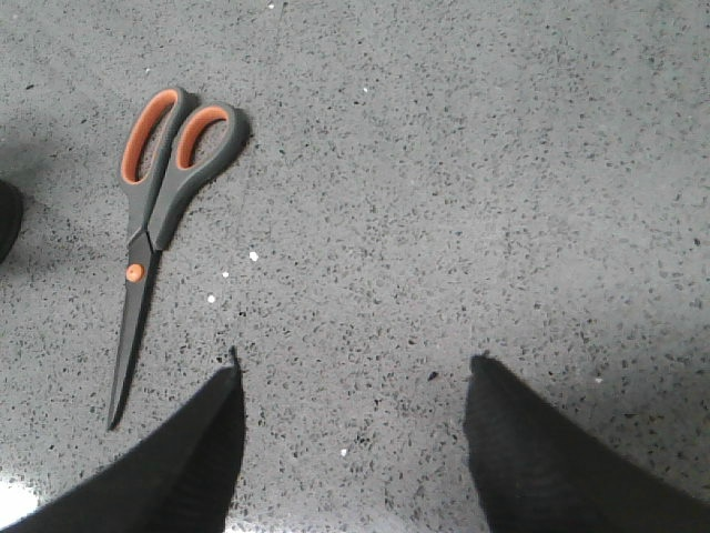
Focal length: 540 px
Tell me how far into the scene the scissors sits, measured from the camera. Tell me briefly.
I'd estimate 31.1 centimetres.
Looking at the image, does the scissors sit to the right of the end effector? Return a boolean.
False
